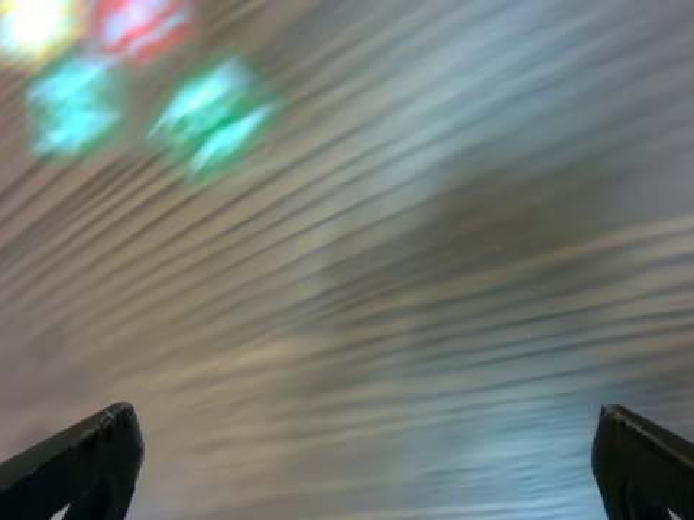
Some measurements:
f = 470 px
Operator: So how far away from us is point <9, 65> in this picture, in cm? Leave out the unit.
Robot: 21.5
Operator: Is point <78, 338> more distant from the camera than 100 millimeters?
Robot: Yes
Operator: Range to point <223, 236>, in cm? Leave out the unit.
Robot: 19.6
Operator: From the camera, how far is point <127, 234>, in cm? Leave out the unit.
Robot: 21.1
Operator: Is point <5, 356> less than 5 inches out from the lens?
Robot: No
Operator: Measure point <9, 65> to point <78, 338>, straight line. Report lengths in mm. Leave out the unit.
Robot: 129
